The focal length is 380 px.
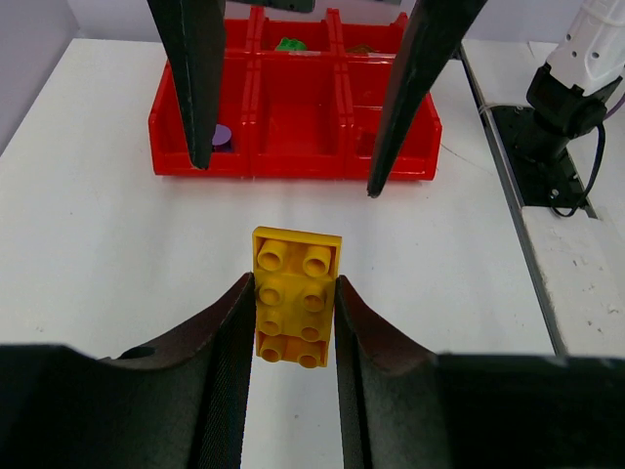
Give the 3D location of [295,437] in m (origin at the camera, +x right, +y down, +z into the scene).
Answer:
(-0.003, 0.033, 0.063)

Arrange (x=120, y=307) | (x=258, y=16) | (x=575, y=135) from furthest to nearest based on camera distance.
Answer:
(x=258, y=16) → (x=575, y=135) → (x=120, y=307)

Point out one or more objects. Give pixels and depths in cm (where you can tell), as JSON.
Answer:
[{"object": "table", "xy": [98, 225], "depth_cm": 46.5}, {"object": "red tray", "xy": [294, 161], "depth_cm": 48.3}, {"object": "yellow brick", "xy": [296, 294]}]

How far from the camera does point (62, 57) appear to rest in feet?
2.082

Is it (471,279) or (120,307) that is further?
(471,279)

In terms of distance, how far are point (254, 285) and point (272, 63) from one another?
0.480 m

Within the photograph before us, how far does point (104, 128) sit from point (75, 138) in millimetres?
40

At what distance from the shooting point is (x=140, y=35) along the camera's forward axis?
70.1 centimetres

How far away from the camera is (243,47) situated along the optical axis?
664 millimetres

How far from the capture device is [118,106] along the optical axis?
0.579m

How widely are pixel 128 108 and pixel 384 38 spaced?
1.441ft

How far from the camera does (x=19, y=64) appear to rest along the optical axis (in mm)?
551

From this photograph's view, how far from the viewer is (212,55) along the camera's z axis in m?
0.148

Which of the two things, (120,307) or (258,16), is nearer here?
(120,307)

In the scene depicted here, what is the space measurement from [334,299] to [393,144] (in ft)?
0.207

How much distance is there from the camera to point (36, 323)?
397mm

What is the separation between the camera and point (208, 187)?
505 millimetres

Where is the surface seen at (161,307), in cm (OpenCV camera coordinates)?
(-16.3, 7.6, 41.4)
